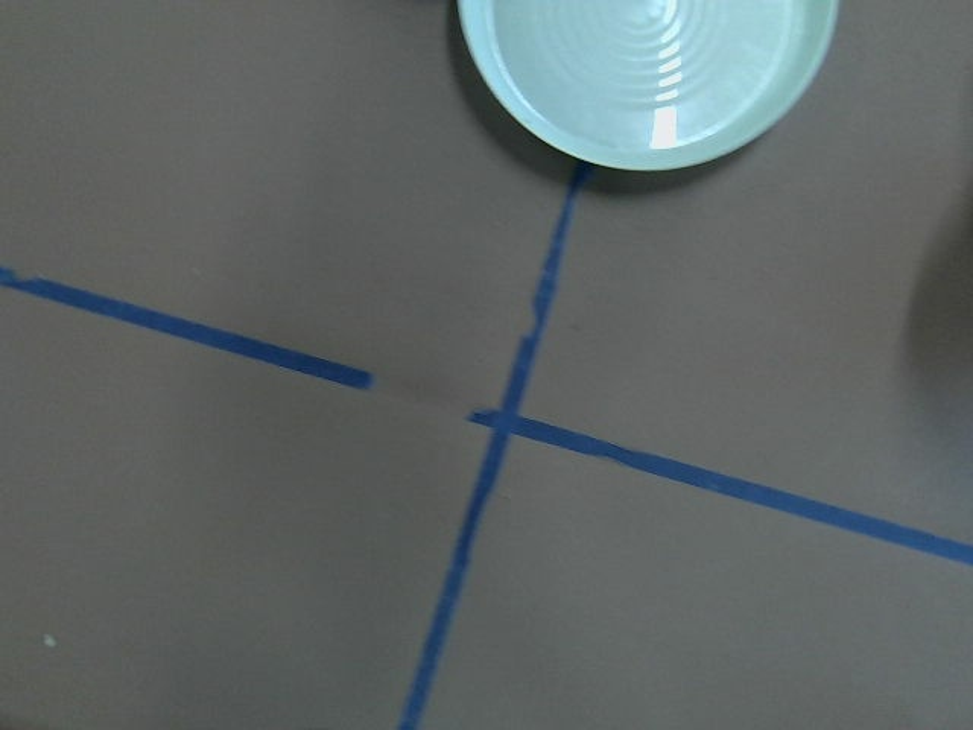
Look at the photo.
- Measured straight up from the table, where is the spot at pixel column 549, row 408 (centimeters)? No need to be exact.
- 0 cm.
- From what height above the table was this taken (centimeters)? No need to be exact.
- 36 cm.
